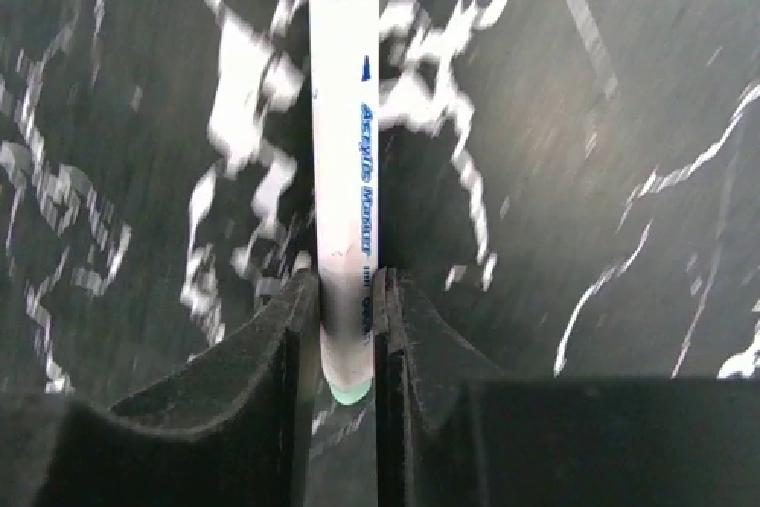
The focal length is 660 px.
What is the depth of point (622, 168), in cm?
13.7
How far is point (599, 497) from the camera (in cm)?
3.1
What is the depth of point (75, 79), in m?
0.135
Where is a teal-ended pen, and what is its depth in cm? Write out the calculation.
Pixel: (344, 171)
Edge pixels: (312, 119), (375, 119)
Span in pixels = 375 - 312 = 63 px
Actual span: about 1.2 cm
Distance = focal length * actual span / span in pixels = 660 * 1.2 / 63 = 12.6 cm
